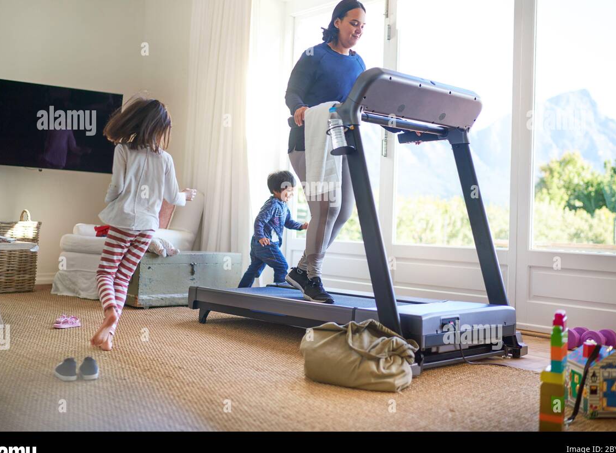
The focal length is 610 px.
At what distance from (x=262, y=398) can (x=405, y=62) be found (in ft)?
8.78

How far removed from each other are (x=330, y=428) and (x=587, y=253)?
1.99 meters

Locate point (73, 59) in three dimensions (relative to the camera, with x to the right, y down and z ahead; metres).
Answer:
(-1.90, -1.35, 4.94)

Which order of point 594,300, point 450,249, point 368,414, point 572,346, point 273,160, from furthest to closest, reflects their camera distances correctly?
point 273,160 → point 450,249 → point 594,300 → point 572,346 → point 368,414

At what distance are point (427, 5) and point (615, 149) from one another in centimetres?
146

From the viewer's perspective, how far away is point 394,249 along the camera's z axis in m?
3.76

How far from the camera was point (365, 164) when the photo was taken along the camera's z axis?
2170 millimetres

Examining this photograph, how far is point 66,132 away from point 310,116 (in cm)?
294

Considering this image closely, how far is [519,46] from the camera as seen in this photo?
3.24 metres

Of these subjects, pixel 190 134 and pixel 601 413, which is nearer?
pixel 601 413

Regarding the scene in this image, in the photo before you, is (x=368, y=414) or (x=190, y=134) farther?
(x=190, y=134)

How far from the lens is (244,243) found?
428 centimetres

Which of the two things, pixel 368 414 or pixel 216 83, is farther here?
pixel 216 83

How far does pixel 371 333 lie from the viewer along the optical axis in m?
2.05

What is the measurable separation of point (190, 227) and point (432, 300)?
2.23m

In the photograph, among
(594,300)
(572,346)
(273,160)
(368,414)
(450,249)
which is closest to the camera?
(368,414)

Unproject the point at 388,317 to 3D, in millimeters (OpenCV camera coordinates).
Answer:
(282, 318, 2136)

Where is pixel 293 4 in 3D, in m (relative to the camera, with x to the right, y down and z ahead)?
(-0.11, -1.66, 4.53)

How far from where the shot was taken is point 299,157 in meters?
2.58

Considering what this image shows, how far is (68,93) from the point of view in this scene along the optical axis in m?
4.58

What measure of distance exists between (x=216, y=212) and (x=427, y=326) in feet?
8.48

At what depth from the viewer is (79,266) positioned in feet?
13.1
